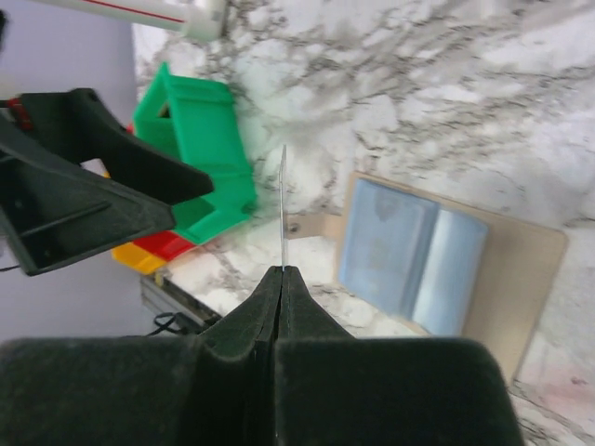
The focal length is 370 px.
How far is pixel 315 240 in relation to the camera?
0.353m

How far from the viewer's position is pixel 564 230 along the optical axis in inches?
7.83

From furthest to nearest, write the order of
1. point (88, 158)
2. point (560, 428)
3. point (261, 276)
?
1. point (261, 276)
2. point (88, 158)
3. point (560, 428)

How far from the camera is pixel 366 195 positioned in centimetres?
29.4

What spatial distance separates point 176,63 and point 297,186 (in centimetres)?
31.6

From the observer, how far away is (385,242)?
0.921ft

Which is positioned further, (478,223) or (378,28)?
(378,28)

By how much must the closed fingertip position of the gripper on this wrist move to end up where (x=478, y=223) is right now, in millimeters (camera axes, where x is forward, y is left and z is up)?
(84, -120, 21)

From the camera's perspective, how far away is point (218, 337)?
0.077m

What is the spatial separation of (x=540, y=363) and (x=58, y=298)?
30.25 inches

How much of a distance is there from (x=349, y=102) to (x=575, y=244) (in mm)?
188

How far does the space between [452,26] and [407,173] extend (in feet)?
0.322

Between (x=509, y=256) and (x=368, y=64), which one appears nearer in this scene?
(x=509, y=256)

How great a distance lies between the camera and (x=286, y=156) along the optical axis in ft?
1.211

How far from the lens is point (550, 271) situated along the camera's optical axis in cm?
20.6

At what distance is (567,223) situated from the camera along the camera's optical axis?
19.8cm

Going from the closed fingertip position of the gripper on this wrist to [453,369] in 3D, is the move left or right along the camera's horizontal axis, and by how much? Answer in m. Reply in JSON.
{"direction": "right", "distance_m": 0.020}

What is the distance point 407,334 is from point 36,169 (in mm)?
271

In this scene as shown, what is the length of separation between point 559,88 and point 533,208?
66 mm

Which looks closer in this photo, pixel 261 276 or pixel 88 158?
pixel 88 158

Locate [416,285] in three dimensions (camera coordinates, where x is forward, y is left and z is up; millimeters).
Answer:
(266, -85, -44)

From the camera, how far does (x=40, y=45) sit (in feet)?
1.970

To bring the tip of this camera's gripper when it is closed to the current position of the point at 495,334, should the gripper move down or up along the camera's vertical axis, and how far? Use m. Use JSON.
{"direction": "down", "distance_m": 0.052}

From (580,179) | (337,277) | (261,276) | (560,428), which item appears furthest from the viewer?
(261,276)

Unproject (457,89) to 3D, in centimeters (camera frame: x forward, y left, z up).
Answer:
(23.3, -10.2, 8.7)

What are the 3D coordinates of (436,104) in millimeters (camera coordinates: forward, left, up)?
(245, -92, 81)

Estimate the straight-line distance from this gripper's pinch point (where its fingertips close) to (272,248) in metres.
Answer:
0.259
